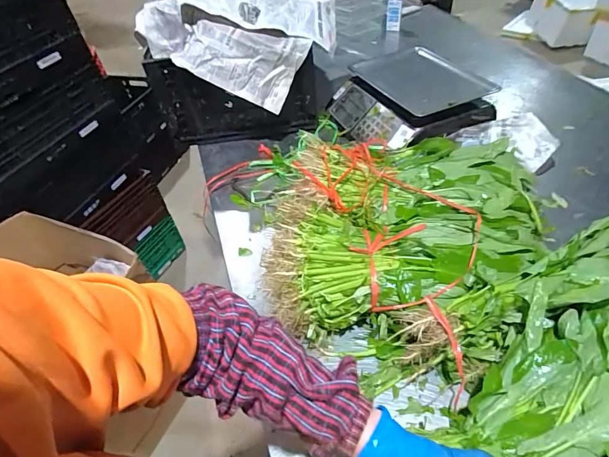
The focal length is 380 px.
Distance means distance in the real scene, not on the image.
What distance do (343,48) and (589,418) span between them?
142.7 centimetres

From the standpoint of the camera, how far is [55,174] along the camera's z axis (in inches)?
49.51

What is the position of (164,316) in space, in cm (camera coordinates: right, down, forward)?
(-11.6, 7.3, 31.7)

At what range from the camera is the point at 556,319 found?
520 mm

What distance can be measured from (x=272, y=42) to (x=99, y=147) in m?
0.79

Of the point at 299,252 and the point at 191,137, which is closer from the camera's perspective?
the point at 299,252

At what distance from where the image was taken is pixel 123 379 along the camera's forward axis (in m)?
0.27

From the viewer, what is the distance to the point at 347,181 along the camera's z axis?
714 mm

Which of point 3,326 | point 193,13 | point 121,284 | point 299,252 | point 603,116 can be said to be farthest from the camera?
point 603,116

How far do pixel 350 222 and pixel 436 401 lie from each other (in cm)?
30.2

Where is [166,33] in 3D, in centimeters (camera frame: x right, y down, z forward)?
(-31.6, -44.7, 89.3)

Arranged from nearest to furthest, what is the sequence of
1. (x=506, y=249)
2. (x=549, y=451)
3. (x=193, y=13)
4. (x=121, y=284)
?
(x=121, y=284) → (x=549, y=451) → (x=506, y=249) → (x=193, y=13)

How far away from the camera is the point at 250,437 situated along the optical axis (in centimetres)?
127.8

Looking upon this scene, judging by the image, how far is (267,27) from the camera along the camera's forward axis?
89.9 cm

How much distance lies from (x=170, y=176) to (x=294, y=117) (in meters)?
1.52

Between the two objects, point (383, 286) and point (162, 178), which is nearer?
point (383, 286)

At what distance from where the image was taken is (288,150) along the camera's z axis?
3.277 ft

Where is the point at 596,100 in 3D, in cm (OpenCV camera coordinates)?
(86.1, -37.7, 109.5)

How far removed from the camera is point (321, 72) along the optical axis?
4.459 ft

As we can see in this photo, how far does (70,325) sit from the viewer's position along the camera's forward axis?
0.24m

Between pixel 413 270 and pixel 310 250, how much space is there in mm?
161

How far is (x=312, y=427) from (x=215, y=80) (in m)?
0.78

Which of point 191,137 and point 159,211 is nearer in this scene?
point 191,137
